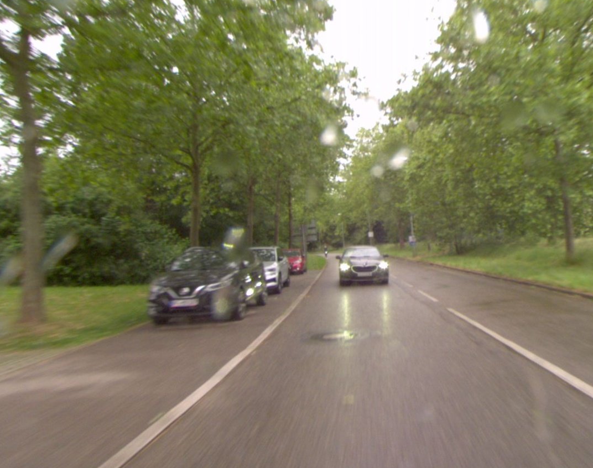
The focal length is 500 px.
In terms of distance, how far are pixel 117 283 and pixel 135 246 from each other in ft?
6.05

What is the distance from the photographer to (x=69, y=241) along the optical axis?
73.1 feet

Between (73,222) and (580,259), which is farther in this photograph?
(73,222)

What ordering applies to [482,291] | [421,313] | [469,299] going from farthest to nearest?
[482,291] → [469,299] → [421,313]

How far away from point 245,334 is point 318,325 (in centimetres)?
159

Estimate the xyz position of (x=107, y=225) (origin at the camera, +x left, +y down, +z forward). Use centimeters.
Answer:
(753, -29, 2279)

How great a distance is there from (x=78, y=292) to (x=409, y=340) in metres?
15.3

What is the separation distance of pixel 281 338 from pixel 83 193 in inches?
682

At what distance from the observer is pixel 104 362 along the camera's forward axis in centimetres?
807

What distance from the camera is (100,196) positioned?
79.2 feet

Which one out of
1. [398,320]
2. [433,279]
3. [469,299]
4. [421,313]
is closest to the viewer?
[398,320]

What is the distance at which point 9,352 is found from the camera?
30.4ft

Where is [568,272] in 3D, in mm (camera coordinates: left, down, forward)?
(-9248, 1287, 15599)

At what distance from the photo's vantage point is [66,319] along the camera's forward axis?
44.0 ft

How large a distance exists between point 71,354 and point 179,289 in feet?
6.87

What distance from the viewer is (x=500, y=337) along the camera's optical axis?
792 centimetres

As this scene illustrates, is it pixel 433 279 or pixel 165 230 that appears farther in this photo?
pixel 165 230

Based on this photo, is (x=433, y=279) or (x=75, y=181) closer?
(x=433, y=279)

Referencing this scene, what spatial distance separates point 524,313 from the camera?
33.4ft

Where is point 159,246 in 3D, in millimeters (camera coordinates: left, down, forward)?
(6819, 676, 28269)

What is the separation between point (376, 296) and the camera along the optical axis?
50.9ft

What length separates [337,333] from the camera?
950 cm

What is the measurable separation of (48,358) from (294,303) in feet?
22.2
